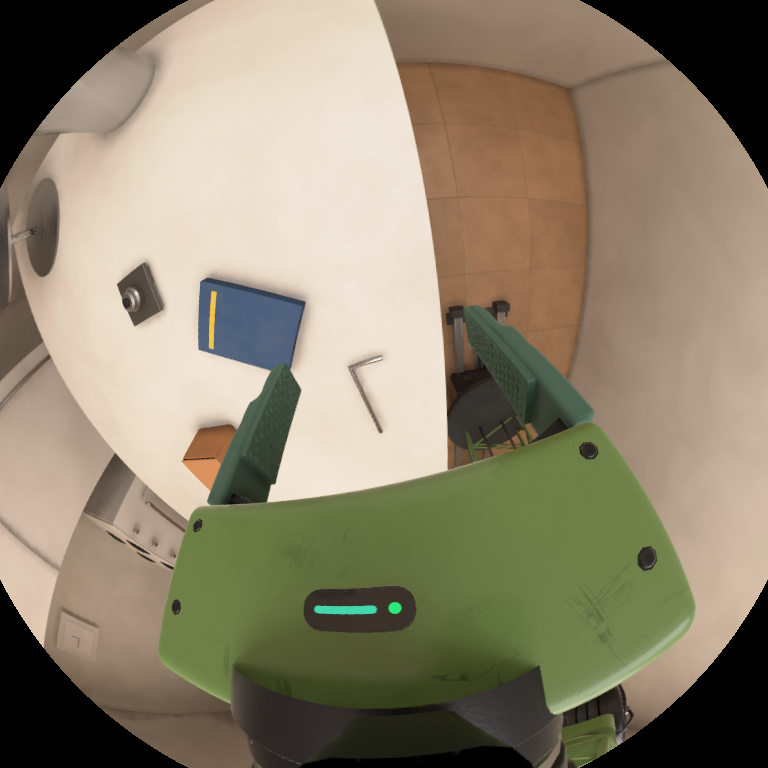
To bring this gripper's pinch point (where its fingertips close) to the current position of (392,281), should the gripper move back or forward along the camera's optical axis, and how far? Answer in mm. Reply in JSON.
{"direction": "forward", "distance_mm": 222}

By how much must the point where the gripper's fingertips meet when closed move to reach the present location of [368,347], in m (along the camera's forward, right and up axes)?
(0.286, -0.021, 0.042)

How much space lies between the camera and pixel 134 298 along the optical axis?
289 millimetres

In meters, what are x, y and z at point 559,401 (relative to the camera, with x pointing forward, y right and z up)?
(0.064, 0.051, -0.005)

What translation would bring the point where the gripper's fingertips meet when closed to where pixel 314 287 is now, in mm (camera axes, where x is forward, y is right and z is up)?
(219, -100, 127)

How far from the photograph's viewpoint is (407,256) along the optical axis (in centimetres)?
34.5

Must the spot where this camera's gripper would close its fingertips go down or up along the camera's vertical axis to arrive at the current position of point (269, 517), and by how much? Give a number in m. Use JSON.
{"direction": "down", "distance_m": 0.048}

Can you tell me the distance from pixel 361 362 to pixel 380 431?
0.169 meters

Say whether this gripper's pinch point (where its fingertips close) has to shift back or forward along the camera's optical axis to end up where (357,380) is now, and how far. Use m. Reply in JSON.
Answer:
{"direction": "forward", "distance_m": 0.312}

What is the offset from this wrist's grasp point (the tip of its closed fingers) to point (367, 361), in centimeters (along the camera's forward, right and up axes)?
(29.1, -2.3, 1.9)

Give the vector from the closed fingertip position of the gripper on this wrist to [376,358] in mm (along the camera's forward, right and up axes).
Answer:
(289, -8, 24)

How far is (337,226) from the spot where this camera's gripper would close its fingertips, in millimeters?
270

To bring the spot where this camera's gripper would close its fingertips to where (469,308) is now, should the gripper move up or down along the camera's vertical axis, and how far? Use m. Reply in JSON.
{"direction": "up", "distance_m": 0.022}

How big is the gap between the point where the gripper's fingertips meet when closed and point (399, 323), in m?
0.276

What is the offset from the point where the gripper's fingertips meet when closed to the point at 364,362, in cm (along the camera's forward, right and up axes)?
(29.2, -2.9, 1.8)

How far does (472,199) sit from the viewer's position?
857 mm

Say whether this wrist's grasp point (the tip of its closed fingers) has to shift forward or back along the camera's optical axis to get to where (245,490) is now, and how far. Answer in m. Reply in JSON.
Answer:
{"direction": "back", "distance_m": 0.059}

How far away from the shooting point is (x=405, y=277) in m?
0.364
